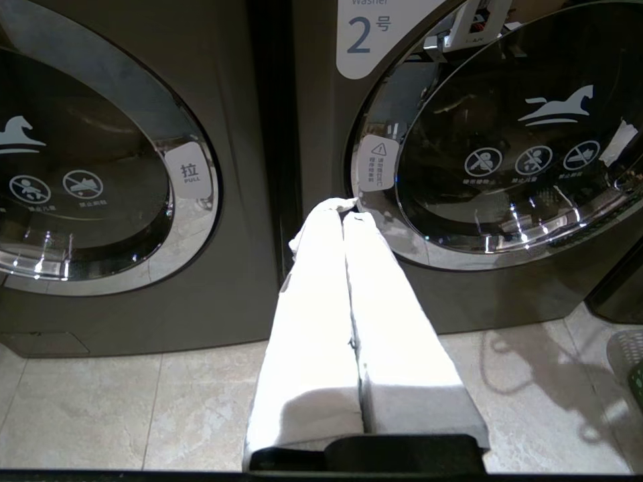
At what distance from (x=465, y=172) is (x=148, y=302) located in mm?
633

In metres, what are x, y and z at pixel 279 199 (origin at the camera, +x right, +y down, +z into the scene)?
(-0.074, -0.072, 0.749)

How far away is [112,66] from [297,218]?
0.377 meters

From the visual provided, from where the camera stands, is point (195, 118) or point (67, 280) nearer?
point (195, 118)

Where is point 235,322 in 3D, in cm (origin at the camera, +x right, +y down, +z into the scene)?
(-19.5, 18.0, 97.2)

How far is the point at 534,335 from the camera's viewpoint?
1100 millimetres

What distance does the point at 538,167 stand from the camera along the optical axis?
2.232 ft

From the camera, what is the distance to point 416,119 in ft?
1.906

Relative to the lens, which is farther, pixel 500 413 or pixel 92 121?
pixel 500 413

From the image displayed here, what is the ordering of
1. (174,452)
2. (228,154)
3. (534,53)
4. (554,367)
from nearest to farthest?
(534,53) → (228,154) → (174,452) → (554,367)

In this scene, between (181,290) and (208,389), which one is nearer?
(181,290)

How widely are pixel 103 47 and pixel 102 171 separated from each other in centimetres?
18.9

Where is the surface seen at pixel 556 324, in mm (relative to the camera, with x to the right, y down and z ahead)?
(580, 207, 1122)

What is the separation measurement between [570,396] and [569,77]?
0.750 metres

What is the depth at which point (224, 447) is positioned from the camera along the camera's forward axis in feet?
3.052

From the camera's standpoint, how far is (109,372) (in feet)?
3.365

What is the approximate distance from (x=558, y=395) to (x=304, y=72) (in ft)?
2.995

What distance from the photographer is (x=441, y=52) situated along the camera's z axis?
0.508m

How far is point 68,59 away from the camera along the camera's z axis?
18.60 inches

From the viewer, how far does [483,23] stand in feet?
1.600

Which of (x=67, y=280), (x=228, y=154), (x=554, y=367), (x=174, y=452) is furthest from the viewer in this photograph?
(x=554, y=367)

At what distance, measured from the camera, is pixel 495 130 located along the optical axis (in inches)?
24.24

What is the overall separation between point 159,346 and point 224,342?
5.93 inches
